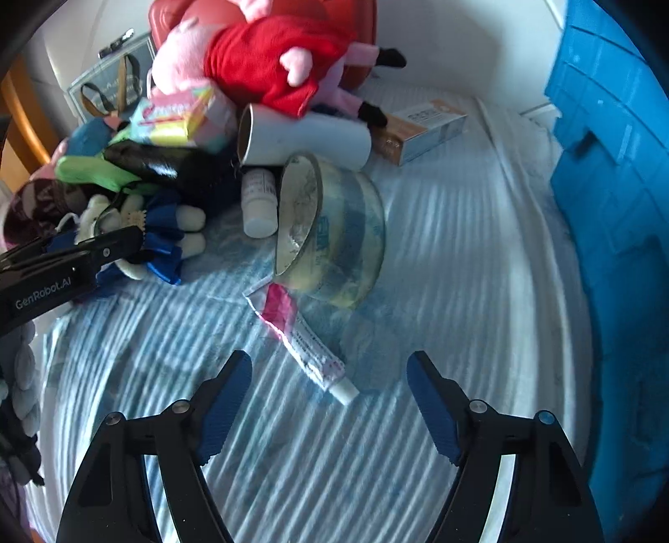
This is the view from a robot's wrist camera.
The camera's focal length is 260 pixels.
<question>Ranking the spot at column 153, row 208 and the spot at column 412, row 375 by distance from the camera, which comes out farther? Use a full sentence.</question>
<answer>Seen from the camera, of the spot at column 153, row 208 and the spot at column 412, row 375 the further one is the spot at column 153, row 208.</answer>
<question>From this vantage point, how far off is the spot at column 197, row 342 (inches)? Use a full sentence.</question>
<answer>The camera is separated from the spot at column 197, row 342 by 6 inches.</answer>
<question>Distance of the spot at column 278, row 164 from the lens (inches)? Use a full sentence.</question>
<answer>From the lens, the spot at column 278, row 164 is about 7 inches away.</answer>
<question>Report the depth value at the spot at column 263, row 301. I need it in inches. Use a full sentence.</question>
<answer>The distance between the lens and the spot at column 263, row 301 is 6 inches.</answer>
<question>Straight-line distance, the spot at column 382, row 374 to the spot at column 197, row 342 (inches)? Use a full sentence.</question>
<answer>From the spot at column 382, row 374 to the spot at column 197, row 342 it is 5 inches.</answer>
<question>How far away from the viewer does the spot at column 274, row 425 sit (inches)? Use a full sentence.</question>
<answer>The distance between the camera and the spot at column 274, row 425 comes out to 5 inches.</answer>
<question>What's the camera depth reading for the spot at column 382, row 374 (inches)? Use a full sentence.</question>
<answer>The z-distance from the camera to the spot at column 382, row 374 is 5 inches.</answer>
